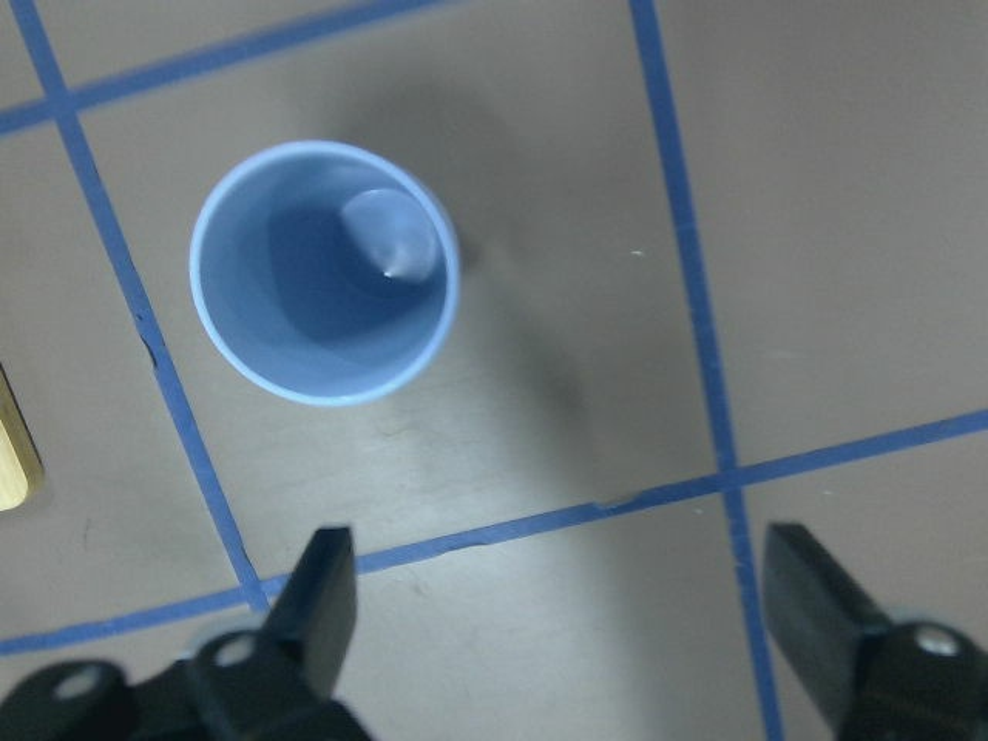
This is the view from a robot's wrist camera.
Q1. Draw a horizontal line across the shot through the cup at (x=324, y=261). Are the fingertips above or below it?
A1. below

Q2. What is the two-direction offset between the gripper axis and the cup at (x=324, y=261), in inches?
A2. left: 3.7; up: 2.0

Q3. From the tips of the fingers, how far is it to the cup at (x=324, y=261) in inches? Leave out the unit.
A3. 7.6

